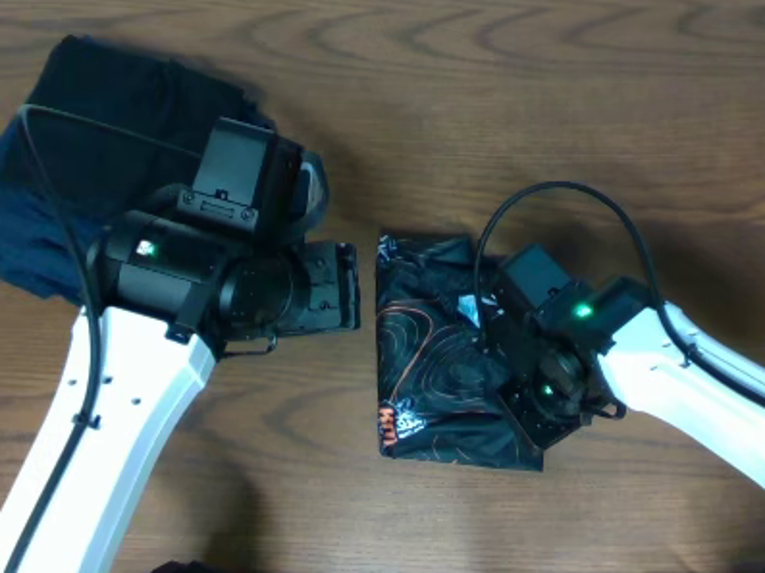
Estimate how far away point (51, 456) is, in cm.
42.4
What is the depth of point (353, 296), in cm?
65.2
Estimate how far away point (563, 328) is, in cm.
61.4
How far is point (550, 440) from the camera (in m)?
0.751
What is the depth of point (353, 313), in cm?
65.0
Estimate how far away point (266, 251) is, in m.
0.589
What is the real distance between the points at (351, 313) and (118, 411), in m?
0.240
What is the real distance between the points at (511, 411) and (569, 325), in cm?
16.7
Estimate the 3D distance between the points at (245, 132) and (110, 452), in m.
0.203
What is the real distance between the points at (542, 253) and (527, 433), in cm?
16.3
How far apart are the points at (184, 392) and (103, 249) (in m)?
0.087
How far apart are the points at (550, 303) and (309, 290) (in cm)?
18.4
